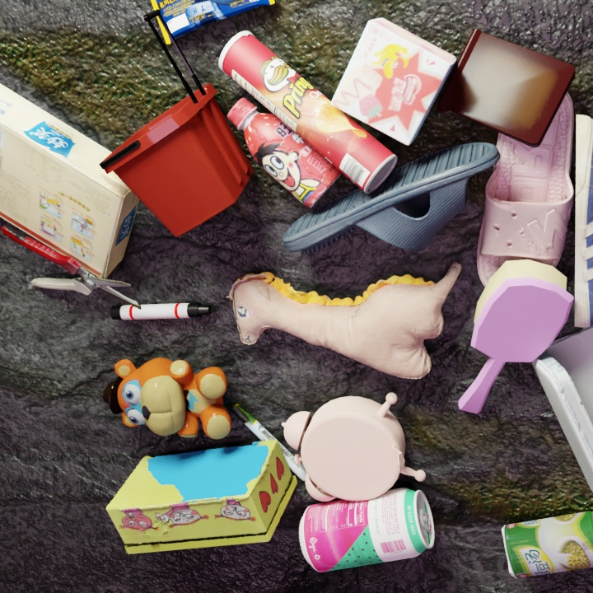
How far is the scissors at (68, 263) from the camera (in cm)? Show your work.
Edges: (1, 226), (129, 287)
Physical span parallel to the image plane ~ 17.8 cm
Span in pixels = sqrt((129 - 1)**2 + (287 - 226)**2) = 142 px
Focal length ~ 760 px
Depth = focal length * physical span / span in pixels = 760 * 17.8 / 142 = 95.3 cm
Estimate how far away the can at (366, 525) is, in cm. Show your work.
Edges: (298, 540), (433, 517)
Physical span parallel to the image plane ~ 18.0 cm
Span in pixels = sqrt((433 - 298)**2 + (540 - 517)**2) = 137 px
Depth = focal length * physical span / span in pixels = 760 * 18.0 / 137 = 99.9 cm
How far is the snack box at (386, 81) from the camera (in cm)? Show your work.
Edges: (415, 34), (367, 124)
Physical span parallel to the image plane ~ 10.6 cm
Span in pixels = sqrt((415 - 367)**2 + (124 - 34)**2) = 102 px
Depth = focal length * physical span / span in pixels = 760 * 10.6 / 102 = 79.0 cm
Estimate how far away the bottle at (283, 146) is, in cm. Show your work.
Edges: (230, 110), (326, 191)
Physical span parallel to the image plane ~ 14.1 cm
Span in pixels = sqrt((326 - 230)**2 + (191 - 110)**2) = 126 px
Depth = focal length * physical span / span in pixels = 760 * 14.1 / 126 = 85.0 cm
